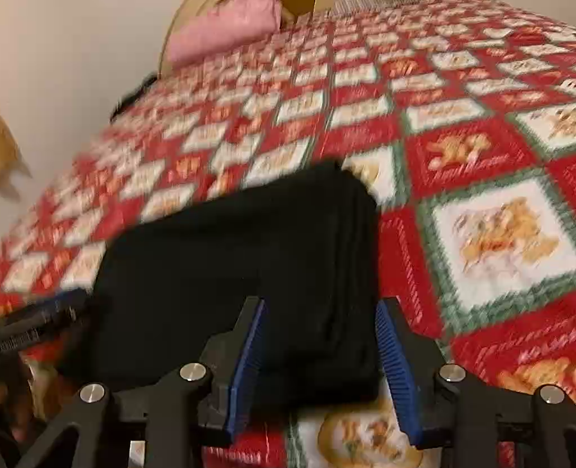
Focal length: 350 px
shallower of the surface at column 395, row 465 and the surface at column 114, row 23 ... The surface at column 395, row 465
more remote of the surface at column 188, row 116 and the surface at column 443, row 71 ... The surface at column 188, row 116
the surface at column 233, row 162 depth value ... 45.5 centimetres
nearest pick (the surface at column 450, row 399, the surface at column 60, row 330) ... The surface at column 450, row 399
